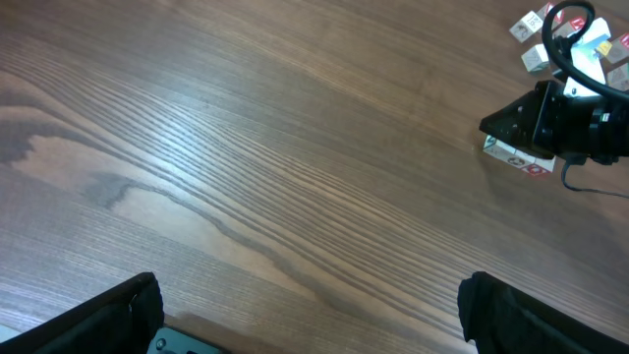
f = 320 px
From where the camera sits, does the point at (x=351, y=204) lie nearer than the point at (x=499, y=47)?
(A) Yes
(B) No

A

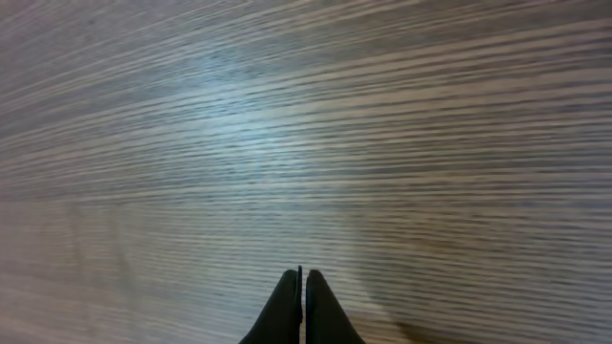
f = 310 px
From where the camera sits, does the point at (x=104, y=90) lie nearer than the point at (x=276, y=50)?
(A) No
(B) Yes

A

